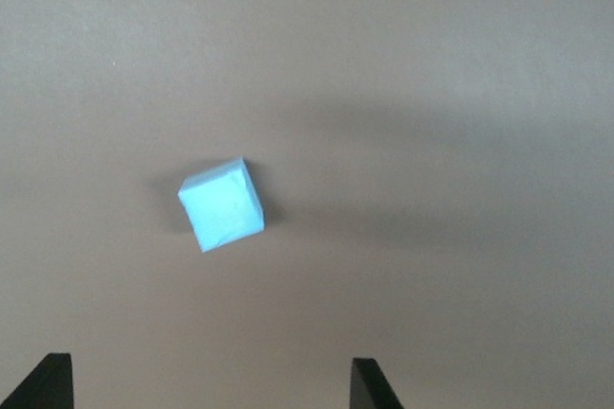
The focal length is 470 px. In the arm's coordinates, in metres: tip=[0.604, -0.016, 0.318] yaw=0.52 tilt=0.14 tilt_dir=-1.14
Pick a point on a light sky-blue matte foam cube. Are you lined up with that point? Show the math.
Light sky-blue matte foam cube: at (220, 200)
Spot straight below the gripper: (233, 208)
Gap right in the image ~ -0.011 m
Gap up in the image ~ 0.007 m
Image right, in the arm's axes = (cos(yaw), sin(yaw)) = (cos(0.52), sin(0.52)) = (0.868, 0.497)
Image up, in the arm's axes = (-sin(yaw), cos(yaw)) = (-0.497, 0.868)
Move = gap right * image right + gap up * image up = -0.011 * (0.868, 0.497) + 0.007 * (-0.497, 0.868) = (-0.013, 0.001) m
New position = tip + move = (0.604, -0.016) + (-0.013, 0.001) = (0.591, -0.015) m
Distance to move = sqrt((-0.013)**2 + 0.001**2) = 0.013 m
Lined up (within 0.02 m)? 0.013 < 0.02, so yes
